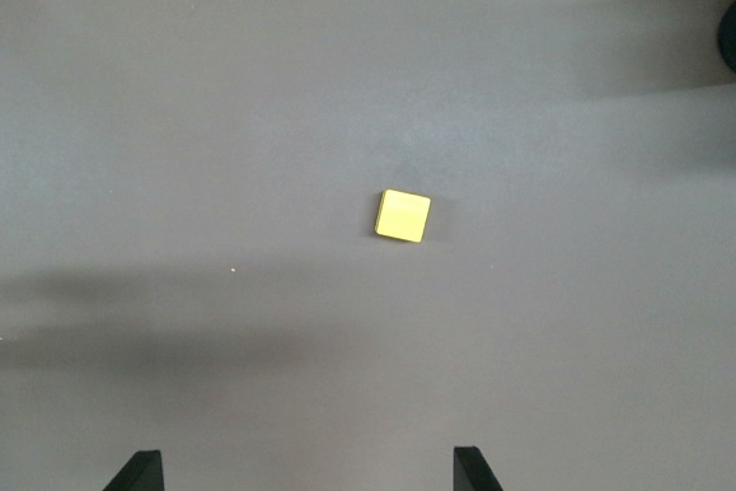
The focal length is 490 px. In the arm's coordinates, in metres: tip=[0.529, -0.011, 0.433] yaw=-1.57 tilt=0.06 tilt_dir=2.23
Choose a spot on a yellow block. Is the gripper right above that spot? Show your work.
Yellow block: at (404, 211)
Going straight down, the gripper lands at: (346, 272)
Offset right in the image ≈ 0.067 m
Offset up in the image ≈ 0.073 m
Image right, in the arm's axes = (cos(yaw), sin(yaw)) = (cos(-1.57), sin(-1.57)) = (0.001, -1.000)
Image up, in the arm's axes = (-sin(yaw), cos(yaw)) = (1.000, 0.001)
Move = offset right * image right + offset up * image up = 0.067 * (0.001, -1.000) + 0.073 * (1.000, 0.001) = (0.073, -0.067) m
Goal = tip + move = (0.529, -0.011) + (0.073, -0.067) = (0.602, -0.078) m
Distance to move = sqrt(0.073^2 + (-0.067)^2) = 0.099 m
Lined up (within 0.02 m)? 0.099 >= 0.02, so no
